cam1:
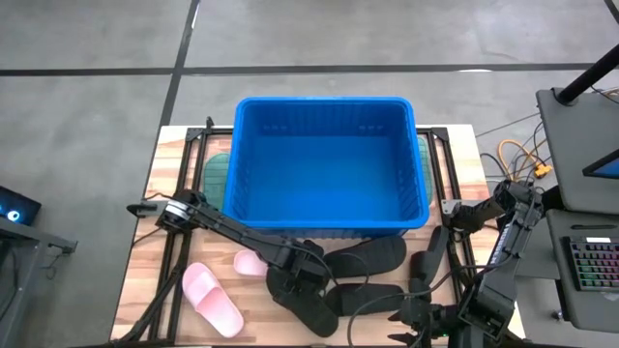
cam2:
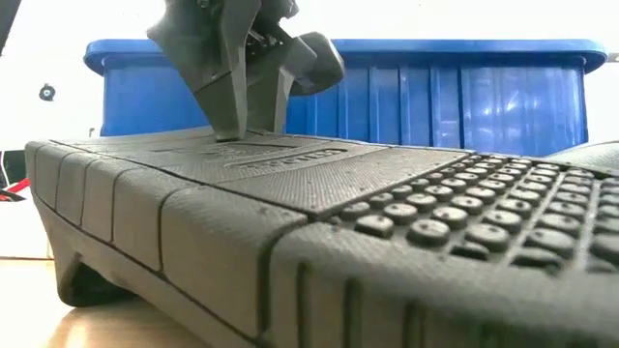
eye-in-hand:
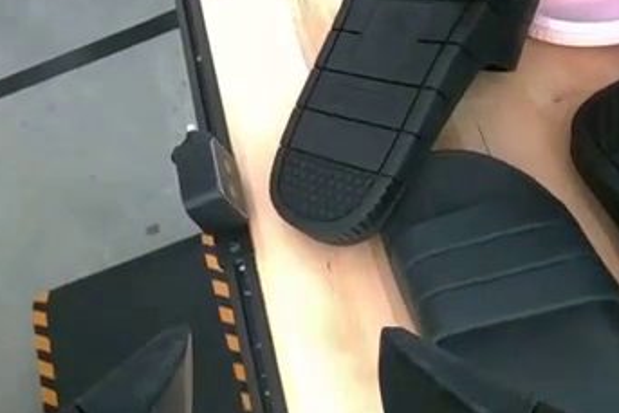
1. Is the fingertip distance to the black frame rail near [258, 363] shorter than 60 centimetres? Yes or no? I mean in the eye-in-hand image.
Yes
